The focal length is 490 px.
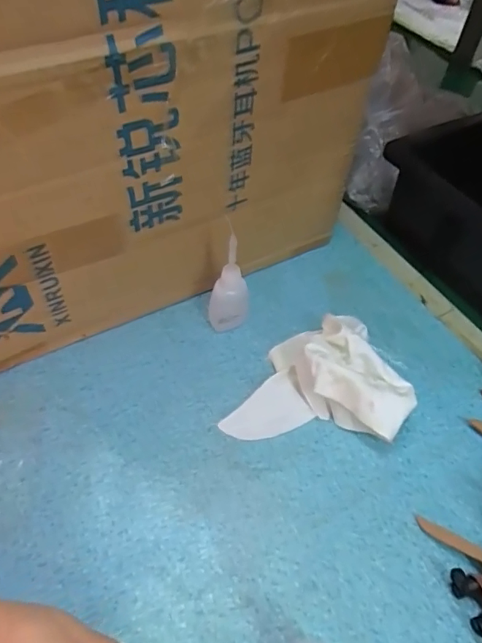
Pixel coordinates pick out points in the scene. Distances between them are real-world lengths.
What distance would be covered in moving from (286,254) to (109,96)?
24.5cm

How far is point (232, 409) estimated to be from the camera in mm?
379

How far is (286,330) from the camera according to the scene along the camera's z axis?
427 mm

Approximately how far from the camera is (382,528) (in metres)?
0.33

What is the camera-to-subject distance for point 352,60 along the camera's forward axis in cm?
33.8

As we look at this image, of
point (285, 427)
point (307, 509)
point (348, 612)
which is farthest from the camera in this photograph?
point (285, 427)

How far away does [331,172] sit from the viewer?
411mm

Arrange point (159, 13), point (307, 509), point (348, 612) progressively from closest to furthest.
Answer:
point (159, 13) < point (348, 612) < point (307, 509)

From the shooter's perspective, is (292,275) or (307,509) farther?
(292,275)

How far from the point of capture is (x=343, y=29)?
316 millimetres

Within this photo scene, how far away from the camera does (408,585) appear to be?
307mm

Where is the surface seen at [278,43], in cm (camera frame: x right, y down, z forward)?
(2.3, -16.8, 29.8)

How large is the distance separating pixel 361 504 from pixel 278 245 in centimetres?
23.4

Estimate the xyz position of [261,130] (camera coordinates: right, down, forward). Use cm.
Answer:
(1.4, -13.2, 34.0)

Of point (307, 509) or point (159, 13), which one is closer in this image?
point (159, 13)

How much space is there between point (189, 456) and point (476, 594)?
7.89 inches

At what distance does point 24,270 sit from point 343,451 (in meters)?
0.26

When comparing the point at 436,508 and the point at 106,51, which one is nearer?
the point at 106,51

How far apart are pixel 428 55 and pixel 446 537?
2.499ft

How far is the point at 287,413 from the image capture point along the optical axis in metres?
0.38

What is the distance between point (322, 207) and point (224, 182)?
0.12 meters

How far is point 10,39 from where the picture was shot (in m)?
0.23

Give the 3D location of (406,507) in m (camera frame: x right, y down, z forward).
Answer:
(0.113, 0.127, 0.336)
